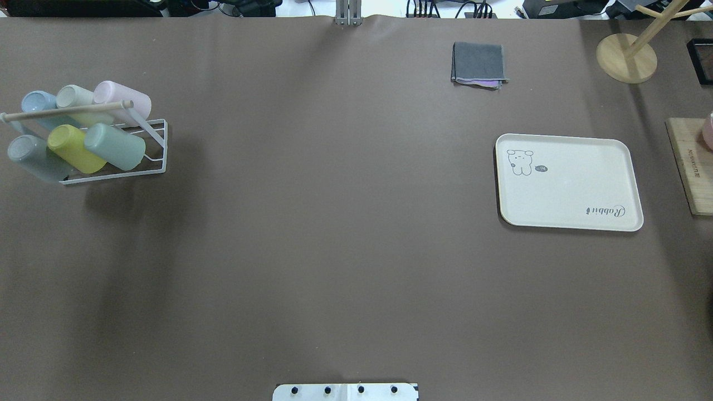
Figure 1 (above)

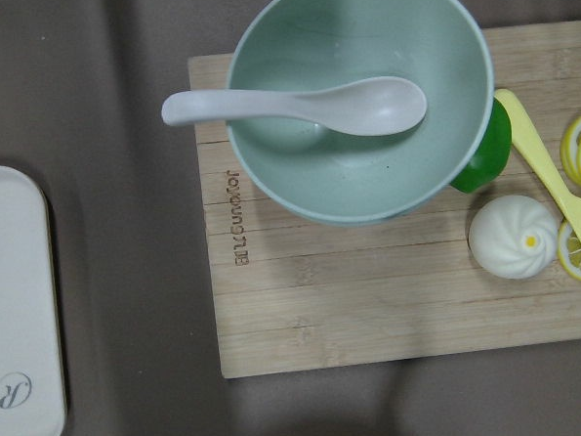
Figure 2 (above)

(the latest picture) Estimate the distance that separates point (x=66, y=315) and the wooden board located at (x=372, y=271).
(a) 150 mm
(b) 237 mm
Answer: b
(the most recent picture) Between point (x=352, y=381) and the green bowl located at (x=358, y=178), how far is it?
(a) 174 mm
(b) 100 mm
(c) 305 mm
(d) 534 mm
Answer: a
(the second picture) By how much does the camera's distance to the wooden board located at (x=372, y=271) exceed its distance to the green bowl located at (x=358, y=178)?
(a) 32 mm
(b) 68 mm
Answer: b
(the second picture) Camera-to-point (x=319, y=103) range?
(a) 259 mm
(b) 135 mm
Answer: a
